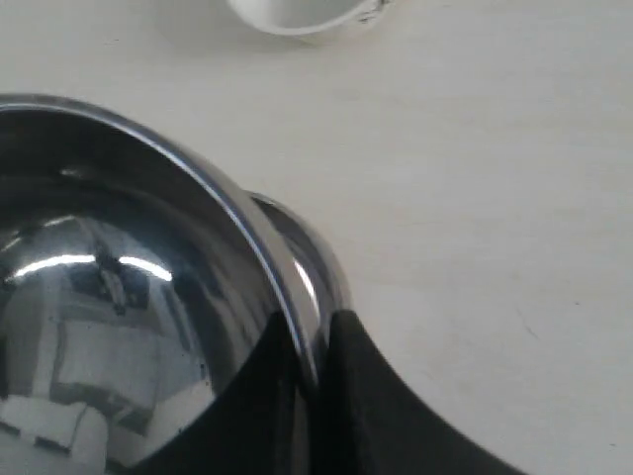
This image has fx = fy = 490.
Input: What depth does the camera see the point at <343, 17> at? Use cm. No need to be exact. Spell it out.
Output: Twenty-eight centimetres.
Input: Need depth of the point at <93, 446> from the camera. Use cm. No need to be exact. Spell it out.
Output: Fifteen centimetres.
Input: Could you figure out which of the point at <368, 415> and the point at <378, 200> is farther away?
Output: The point at <378, 200>.
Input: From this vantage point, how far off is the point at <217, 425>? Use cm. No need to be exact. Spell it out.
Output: Seven centimetres.
